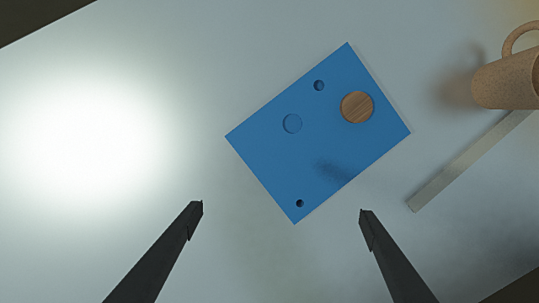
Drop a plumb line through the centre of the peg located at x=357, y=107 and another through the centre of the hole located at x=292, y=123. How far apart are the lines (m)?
0.08 meters
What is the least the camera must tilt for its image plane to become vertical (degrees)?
83°
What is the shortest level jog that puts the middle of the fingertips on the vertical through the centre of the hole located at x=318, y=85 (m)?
0.12 meters
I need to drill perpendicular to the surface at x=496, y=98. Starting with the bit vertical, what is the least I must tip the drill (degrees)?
86°
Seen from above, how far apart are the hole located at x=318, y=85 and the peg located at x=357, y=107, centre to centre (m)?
0.05 meters
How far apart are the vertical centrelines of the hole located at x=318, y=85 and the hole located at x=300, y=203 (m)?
0.14 meters
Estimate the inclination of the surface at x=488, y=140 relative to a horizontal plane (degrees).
1°
